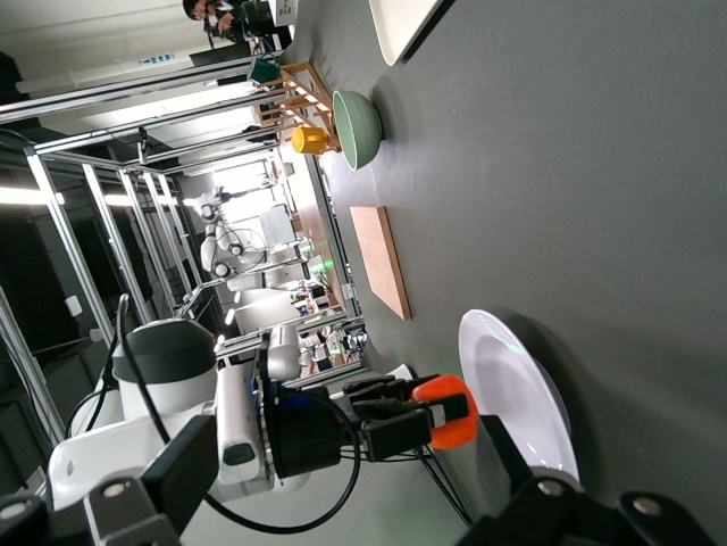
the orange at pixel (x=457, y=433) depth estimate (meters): 0.342
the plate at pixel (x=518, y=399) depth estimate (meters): 0.489
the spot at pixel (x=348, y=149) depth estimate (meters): 0.789
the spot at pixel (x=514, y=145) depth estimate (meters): 0.366
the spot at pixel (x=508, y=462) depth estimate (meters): 0.116
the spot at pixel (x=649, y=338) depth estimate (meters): 0.279
